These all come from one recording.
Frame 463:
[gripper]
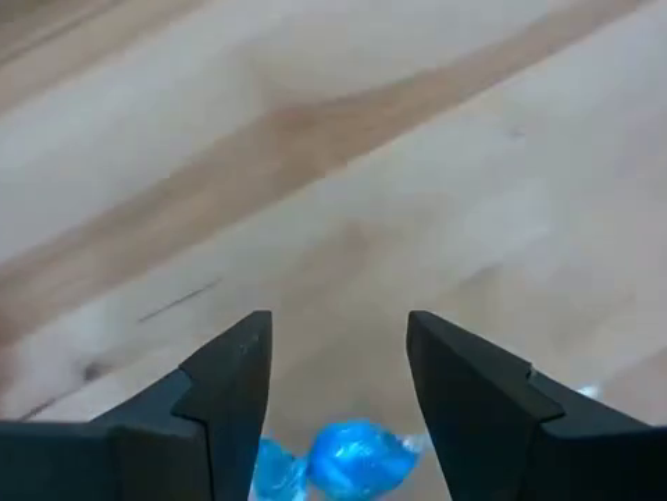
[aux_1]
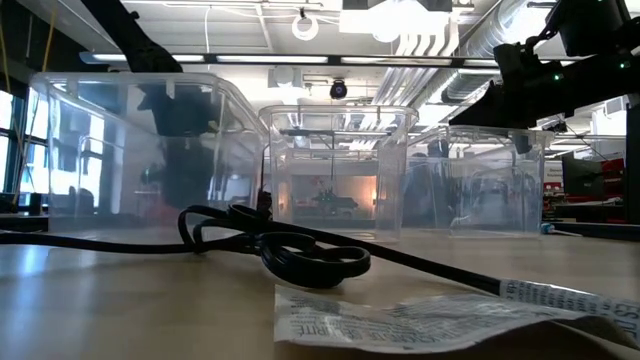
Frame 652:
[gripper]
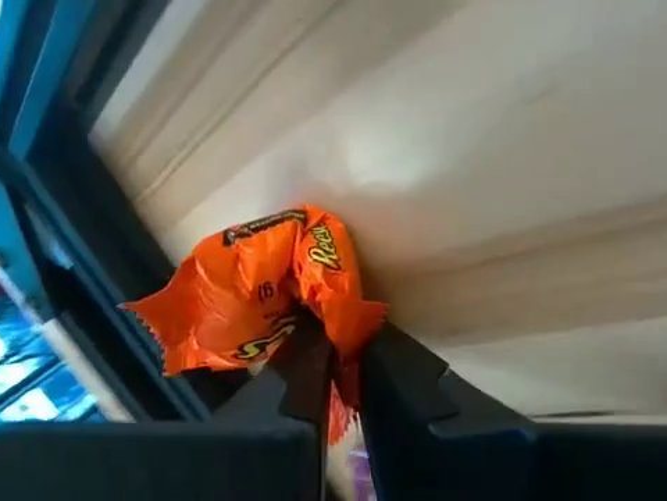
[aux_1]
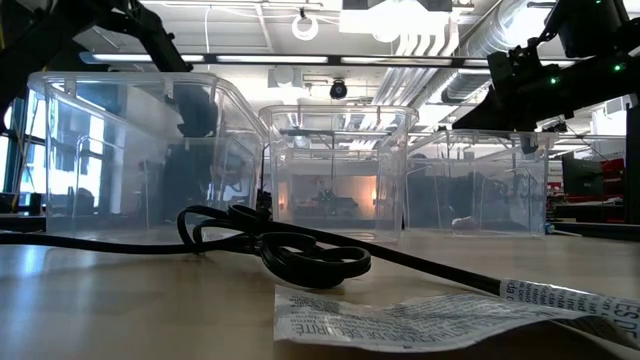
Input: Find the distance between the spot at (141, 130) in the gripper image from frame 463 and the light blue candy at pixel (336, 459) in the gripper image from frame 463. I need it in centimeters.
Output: 10.7 centimeters.
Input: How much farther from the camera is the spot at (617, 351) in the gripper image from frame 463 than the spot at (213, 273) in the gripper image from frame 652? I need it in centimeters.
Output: 4.2 centimeters.
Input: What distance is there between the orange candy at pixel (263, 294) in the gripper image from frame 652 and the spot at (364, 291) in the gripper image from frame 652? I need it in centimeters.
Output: 2.5 centimeters.
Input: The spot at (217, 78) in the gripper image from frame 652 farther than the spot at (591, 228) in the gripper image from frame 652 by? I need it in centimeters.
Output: 2.4 centimeters.
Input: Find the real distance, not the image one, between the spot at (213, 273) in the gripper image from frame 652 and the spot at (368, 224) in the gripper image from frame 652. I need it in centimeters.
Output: 3.4 centimeters.
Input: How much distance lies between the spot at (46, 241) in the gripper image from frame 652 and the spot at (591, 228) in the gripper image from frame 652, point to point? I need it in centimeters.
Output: 15.4 centimeters.
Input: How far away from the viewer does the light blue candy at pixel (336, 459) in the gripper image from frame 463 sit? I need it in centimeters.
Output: 12.0 centimeters.
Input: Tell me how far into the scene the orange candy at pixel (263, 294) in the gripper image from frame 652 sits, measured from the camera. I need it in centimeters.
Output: 9.4 centimeters.
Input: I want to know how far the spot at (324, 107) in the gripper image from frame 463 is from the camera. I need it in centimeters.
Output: 13.0 centimeters.
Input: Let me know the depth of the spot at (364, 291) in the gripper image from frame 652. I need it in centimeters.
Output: 10.6 centimeters.
